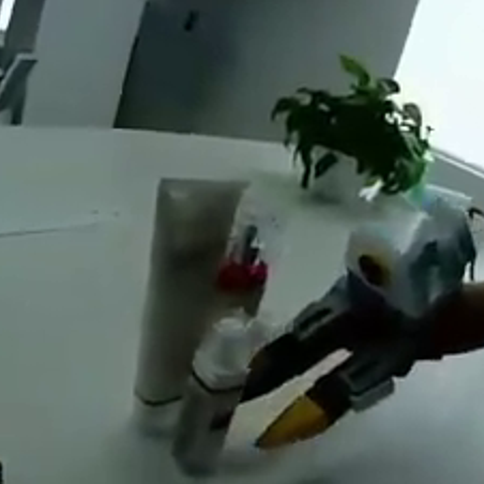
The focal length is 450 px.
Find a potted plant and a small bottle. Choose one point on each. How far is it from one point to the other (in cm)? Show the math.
Potted plant: pixel (356, 138), depth ~ 100.7 cm
Small bottle: pixel (213, 388), depth ~ 25.5 cm
Offset across the image ~ 43.5 cm
Depth offset = 100.7 - 25.5 = 75.2 cm
Total distance = sqrt(offset across the image**2 + depth offset**2) = sqrt(43.5**2 + 75.2**2) = 86.9 cm
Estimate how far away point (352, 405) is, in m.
0.285
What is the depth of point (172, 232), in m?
0.242
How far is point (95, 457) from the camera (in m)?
0.272
